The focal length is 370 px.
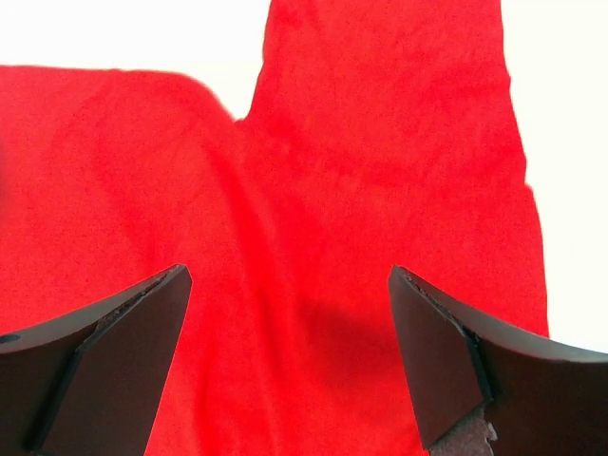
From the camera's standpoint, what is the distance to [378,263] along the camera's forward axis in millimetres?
261

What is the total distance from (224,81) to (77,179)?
0.15 m

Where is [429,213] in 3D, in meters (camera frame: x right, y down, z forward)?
(0.086, -0.014, 0.254)

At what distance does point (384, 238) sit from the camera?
0.26 m

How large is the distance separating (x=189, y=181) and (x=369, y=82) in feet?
0.51

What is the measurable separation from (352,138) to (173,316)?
182 mm

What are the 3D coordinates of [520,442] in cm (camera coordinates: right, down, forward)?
(3.9, 3.7, 6.6)

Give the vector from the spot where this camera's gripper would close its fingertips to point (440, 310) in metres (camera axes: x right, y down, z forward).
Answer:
(0.042, 0.004, -0.051)

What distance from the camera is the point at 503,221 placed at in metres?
0.25

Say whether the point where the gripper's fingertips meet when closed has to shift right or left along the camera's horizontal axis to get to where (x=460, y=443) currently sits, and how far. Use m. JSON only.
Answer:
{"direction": "right", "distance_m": 0.042}

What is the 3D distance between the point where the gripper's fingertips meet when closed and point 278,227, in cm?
12.7

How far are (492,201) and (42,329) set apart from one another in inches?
9.90

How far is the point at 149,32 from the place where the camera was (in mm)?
302

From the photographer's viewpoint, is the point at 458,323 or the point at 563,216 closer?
the point at 458,323

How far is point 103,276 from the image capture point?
1.020 ft

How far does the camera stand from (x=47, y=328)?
83mm

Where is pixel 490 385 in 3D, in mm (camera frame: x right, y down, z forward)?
(36, 29, 71)

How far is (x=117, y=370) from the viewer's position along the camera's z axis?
9.4cm

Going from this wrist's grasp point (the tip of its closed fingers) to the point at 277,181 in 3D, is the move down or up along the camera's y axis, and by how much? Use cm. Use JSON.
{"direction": "up", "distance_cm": 5.5}

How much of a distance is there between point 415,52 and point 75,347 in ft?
0.86

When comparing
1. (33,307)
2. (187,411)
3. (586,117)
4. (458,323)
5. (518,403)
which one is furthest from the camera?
(33,307)

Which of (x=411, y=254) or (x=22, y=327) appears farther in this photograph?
(x=22, y=327)

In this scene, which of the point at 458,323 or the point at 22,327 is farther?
the point at 22,327

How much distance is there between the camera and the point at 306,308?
27.1cm

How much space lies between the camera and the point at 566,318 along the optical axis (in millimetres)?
243

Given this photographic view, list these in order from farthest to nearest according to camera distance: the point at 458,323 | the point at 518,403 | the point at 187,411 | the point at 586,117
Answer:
the point at 187,411
the point at 586,117
the point at 458,323
the point at 518,403

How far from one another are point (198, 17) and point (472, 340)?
1.022 ft
